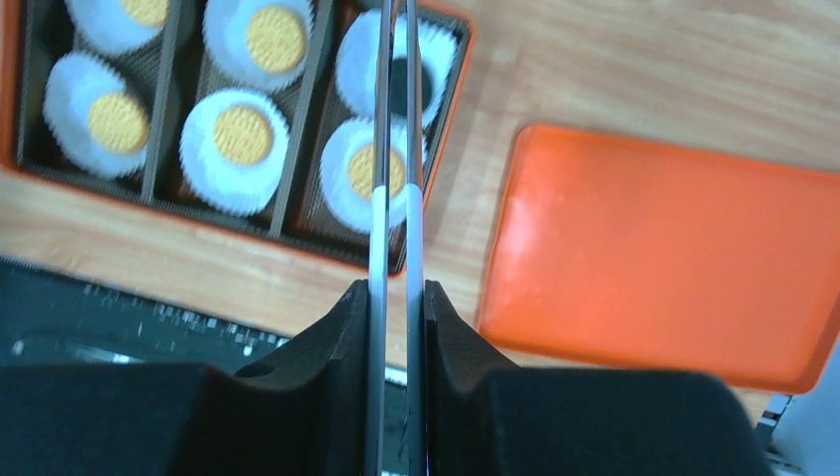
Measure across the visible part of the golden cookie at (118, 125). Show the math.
Real size ≈ 4.8 cm
Edges: (118, 92), (118, 153)
Apparent size = 153 - 92 = 61 px
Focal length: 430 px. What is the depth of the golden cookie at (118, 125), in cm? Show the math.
Distance from the camera = focal length × real size / apparent size = 430 × 4.8 / 61 = 33.8 cm
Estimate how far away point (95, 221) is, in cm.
38.2
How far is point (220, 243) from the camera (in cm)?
38.5
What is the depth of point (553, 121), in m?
0.36
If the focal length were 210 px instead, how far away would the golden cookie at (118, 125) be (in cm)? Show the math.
Distance from the camera = focal length × real size / apparent size = 210 × 4.8 / 61 = 16.5 cm
